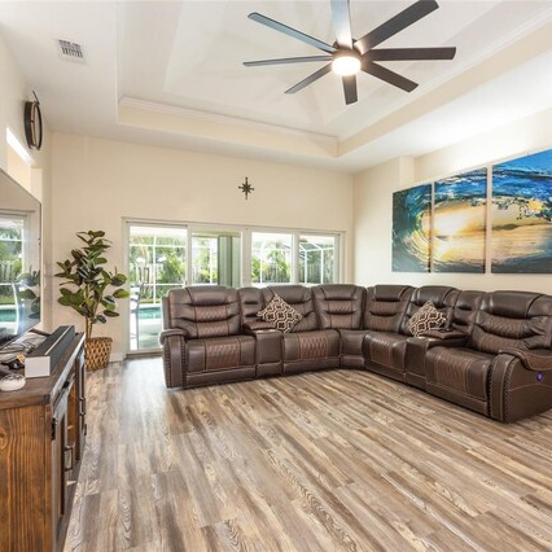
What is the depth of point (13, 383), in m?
1.44
